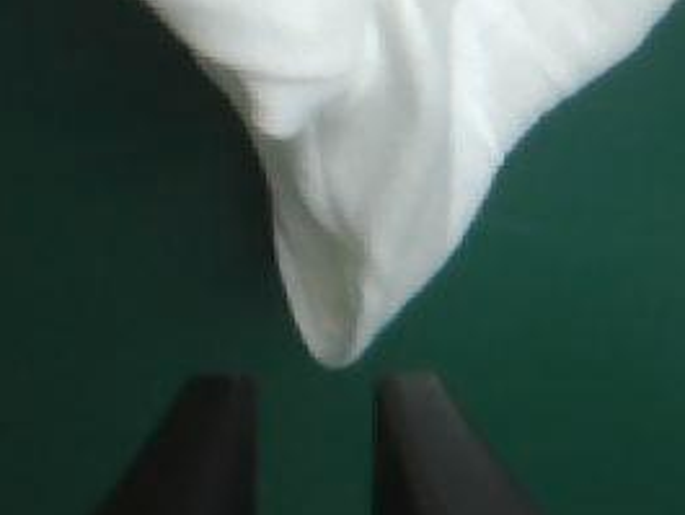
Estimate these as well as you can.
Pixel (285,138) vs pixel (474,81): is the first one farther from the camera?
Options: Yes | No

No

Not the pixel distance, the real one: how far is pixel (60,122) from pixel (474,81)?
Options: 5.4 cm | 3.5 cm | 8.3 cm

5.4 cm

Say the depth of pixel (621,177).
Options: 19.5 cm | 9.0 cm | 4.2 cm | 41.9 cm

19.5 cm

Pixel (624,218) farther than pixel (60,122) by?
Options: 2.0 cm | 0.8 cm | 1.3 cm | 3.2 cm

3.2 cm

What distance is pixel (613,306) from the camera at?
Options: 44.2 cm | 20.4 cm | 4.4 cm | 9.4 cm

20.4 cm

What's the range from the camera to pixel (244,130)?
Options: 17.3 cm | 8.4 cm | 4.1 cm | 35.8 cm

17.3 cm

